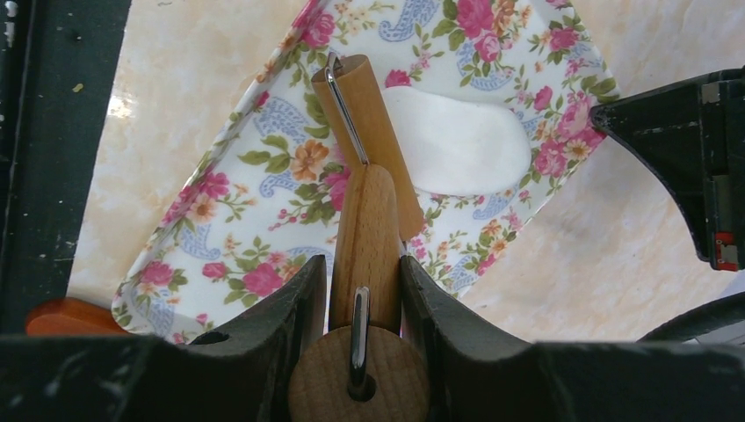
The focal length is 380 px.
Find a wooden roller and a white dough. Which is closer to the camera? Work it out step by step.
Wooden roller: at (355, 81), depth ≈ 16.5 cm
White dough: at (464, 142), depth ≈ 24.6 cm
Depths: 16.5 < 24.6
Closer to the camera: wooden roller
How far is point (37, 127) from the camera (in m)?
0.17
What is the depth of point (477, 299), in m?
0.33
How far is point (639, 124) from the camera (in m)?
0.23
